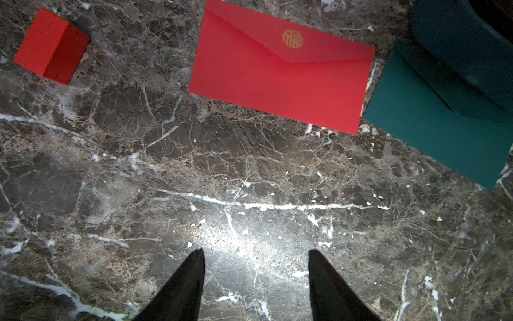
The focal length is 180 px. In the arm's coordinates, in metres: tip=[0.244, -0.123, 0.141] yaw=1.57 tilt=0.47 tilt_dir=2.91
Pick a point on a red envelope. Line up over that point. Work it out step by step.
Red envelope: pixel (273, 66)
Going straight down, the gripper lands at: (239, 198)
Offset right in the image ≈ 0.043 m
Offset up in the image ≈ 0.154 m
Image right, in the arm's axes = (cos(yaw), sin(yaw)) = (cos(1.57), sin(1.57)) = (0.001, 1.000)
Image up, in the arm's axes = (-sin(yaw), cos(yaw)) = (-1.000, 0.001)
Move = offset right · image right + offset up · image up = 0.043 · (0.001, 1.000) + 0.154 · (-1.000, 0.001) = (-0.154, 0.043) m
New position = tip + move = (0.244, -0.123) + (-0.154, 0.043) = (0.090, -0.080) m
Length of the move = √((-0.154)² + 0.043²) = 0.160 m
Already lined up (within 0.02 m)? 0.160 ≥ 0.02, so no
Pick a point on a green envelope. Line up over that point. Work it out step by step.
Green envelope: pixel (430, 109)
Going straight down, the gripper lands at: (239, 198)
Offset right in the image ≈ 0.260 m
Offset up in the image ≈ 0.106 m
Image right, in the arm's axes = (cos(yaw), sin(yaw)) = (cos(1.57), sin(1.57)) = (0.001, 1.000)
Image up, in the arm's axes = (-sin(yaw), cos(yaw)) = (-1.000, 0.001)
Move = offset right · image right + offset up · image up = 0.260 · (0.001, 1.000) + 0.106 · (-1.000, 0.001) = (-0.106, 0.260) m
New position = tip + move = (0.244, -0.123) + (-0.106, 0.260) = (0.138, 0.137) m
Length of the move = √((-0.106)² + 0.260²) = 0.281 m
Already lined up (within 0.02 m)? 0.281 ≥ 0.02, so no
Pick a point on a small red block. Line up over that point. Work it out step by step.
Small red block: pixel (52, 48)
Going straight down, the gripper lands at: (239, 198)
Offset right in the image ≈ -0.187 m
Offset up in the image ≈ 0.151 m
Image right, in the arm's axes = (cos(yaw), sin(yaw)) = (cos(1.57), sin(1.57)) = (0.001, 1.000)
Image up, in the arm's axes = (-sin(yaw), cos(yaw)) = (-1.000, 0.001)
Move = offset right · image right + offset up · image up = -0.187 · (0.001, 1.000) + 0.151 · (-1.000, 0.001) = (-0.151, -0.187) m
New position = tip + move = (0.244, -0.123) + (-0.151, -0.187) = (0.093, -0.310) m
Length of the move = √((-0.151)² + (-0.187)²) = 0.240 m
Already lined up (within 0.02 m)? 0.240 ≥ 0.02, so no
